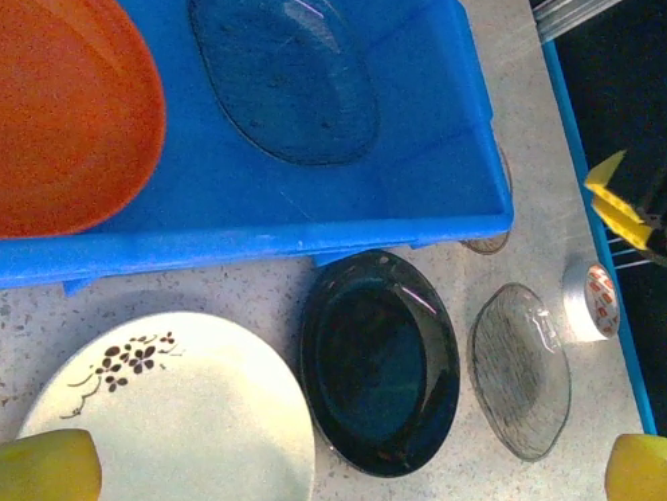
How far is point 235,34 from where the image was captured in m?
0.349

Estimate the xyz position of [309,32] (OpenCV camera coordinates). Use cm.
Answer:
(-1.8, -16.1, 39.2)

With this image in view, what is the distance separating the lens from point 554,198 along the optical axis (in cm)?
61.5

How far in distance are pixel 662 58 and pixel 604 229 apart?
22.4cm

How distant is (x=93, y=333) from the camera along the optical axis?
25.1cm

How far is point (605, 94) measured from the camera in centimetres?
70.7

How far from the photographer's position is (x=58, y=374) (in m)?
0.222

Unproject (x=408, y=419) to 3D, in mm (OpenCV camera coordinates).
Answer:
(53, 119, 362)

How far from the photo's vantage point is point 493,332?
1.524ft

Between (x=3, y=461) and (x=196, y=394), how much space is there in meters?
0.203

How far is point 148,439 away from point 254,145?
0.604 ft

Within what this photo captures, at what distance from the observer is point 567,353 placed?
1.795 feet

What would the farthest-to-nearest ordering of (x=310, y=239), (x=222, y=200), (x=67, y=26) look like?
(x=222, y=200) → (x=67, y=26) → (x=310, y=239)

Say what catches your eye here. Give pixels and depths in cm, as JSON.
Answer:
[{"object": "floral plate", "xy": [169, 430], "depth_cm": 26.1}, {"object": "black plate", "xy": [380, 361], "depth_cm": 35.9}]

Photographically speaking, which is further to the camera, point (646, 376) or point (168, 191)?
point (646, 376)

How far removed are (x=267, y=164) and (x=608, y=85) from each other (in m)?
0.577

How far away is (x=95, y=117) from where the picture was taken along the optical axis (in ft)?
0.874

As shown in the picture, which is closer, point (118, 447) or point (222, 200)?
point (118, 447)
